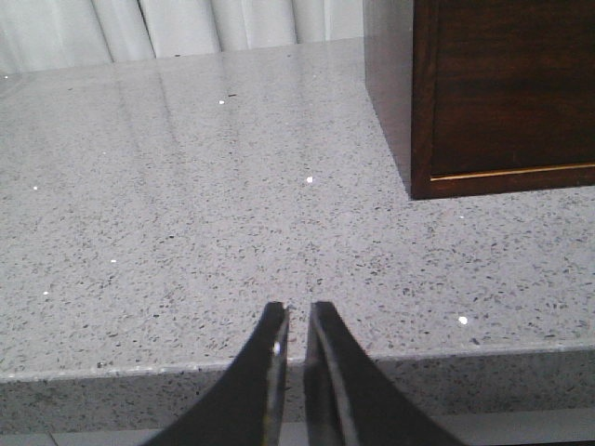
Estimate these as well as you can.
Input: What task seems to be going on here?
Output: No clear task can be seen, as nothing is being held or handled.
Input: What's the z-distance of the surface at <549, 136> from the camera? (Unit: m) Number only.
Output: 0.259
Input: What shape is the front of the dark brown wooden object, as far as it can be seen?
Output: The part in view looks flat and roughly rectangular, with straight edges.
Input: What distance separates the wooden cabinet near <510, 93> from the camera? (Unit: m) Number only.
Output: 0.247
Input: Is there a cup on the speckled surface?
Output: No, there isn't.
